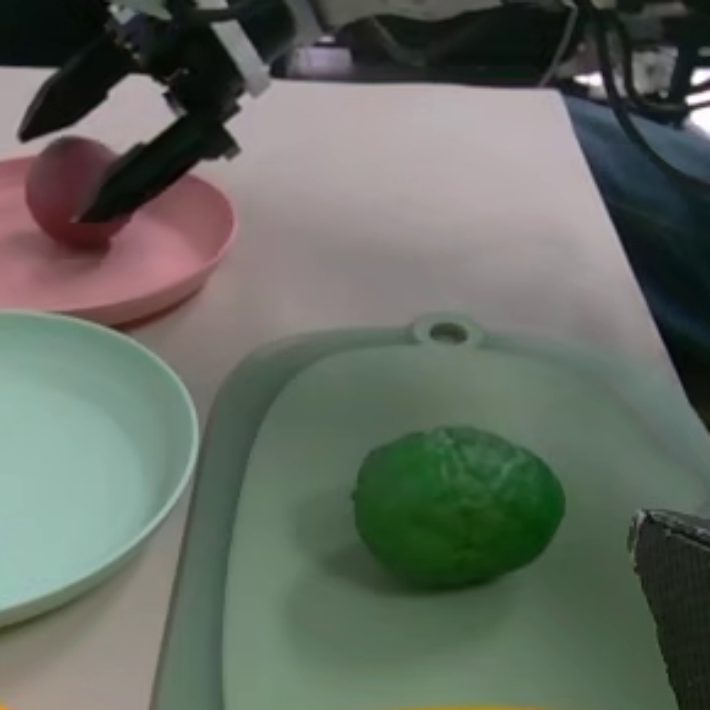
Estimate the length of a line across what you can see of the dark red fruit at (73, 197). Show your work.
Real size: about 5.9 cm
Edge pixels: (62, 138), (84, 251)
Size in the image = sqrt((84 - 62)^2 + (251 - 138)^2) = 115 px
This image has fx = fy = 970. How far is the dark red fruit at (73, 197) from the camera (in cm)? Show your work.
Distance = focal length * real size / size in the image = 970 * 5.9 / 115 = 49.8 cm
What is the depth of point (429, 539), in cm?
31.2
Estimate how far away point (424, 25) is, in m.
0.44
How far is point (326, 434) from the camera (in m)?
0.40
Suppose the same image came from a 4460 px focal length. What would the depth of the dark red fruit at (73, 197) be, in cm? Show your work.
Distance = focal length * real size / size in the image = 4460 * 5.9 / 115 = 228.8 cm
